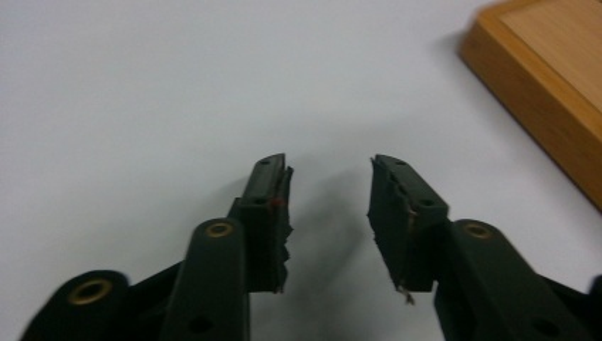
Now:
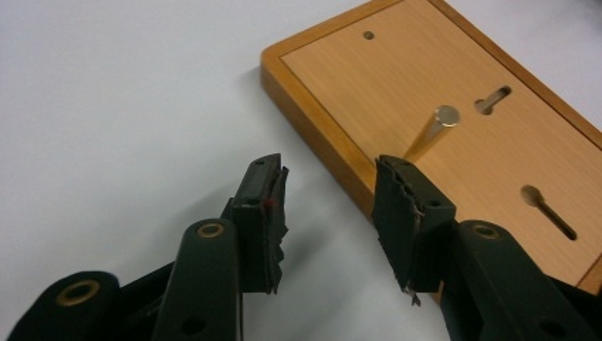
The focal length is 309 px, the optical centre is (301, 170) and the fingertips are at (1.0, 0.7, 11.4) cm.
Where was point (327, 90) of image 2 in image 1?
[558, 55]
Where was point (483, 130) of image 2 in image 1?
out of view
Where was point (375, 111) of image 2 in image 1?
out of view
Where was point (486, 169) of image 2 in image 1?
out of view
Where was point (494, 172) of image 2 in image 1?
out of view
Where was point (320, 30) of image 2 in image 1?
out of view
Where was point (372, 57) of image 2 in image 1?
out of view
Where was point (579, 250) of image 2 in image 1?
out of view
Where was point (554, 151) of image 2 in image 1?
out of view
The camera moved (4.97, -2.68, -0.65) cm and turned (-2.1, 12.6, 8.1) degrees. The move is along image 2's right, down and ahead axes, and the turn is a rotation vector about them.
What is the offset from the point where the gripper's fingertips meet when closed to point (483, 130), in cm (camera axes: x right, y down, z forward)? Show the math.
Same point in image 1: out of view, so can't triangulate
Depth ≈ 15.2 cm
Right of the camera = (x - centre x) · depth / focal length = (483 - 301) · 15.2 / 309 = 9.0 cm
Down from the camera = (y - centre y) · depth / focal length = (130 - 170) · 15.2 / 309 = -2.0 cm
From the fingertips = (right, down, depth) - fingertips = (9.0, -2.0, 15.2) - (1.0, 0.7, 11.4) = (8.0, -2.7, 3.8) cm
Between the fingers? no
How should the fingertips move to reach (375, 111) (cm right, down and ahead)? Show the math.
Same point in image 1: out of view, so can't triangulate
Depth ≈ 15.0 cm
Right of the camera = (x - centre x) · depth / focal length = (375 - 301) · 15.0 / 309 = 3.6 cm
Down from the camera = (y - centre y) · depth / focal length = (111 - 170) · 15.0 / 309 = -2.9 cm
From the fingertips = (right, down, depth) - fingertips = (3.6, -2.9, 15.0) - (1.0, 0.7, 11.4) = (2.6, -3.6, 3.6) cm
Between the fingers? no
